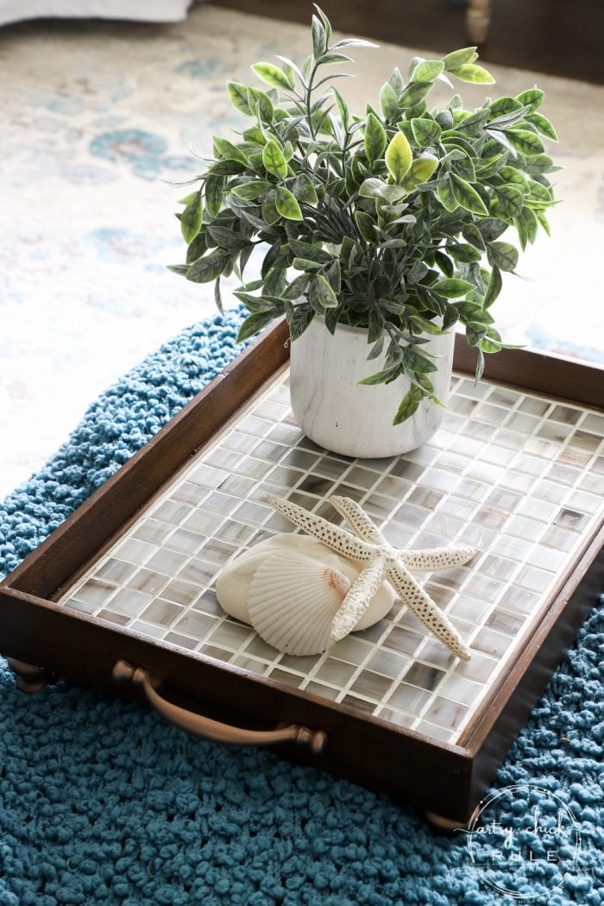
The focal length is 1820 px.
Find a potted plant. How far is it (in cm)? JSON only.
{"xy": [368, 232], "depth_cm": 106.2}
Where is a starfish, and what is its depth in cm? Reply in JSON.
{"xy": [380, 568], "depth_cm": 105.5}
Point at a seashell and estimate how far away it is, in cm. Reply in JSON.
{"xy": [286, 560], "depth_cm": 106.1}
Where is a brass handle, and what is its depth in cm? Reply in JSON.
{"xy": [215, 726], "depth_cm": 100.8}
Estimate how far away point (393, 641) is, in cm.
105.8
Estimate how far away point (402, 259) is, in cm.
107.1
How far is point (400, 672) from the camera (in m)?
1.037
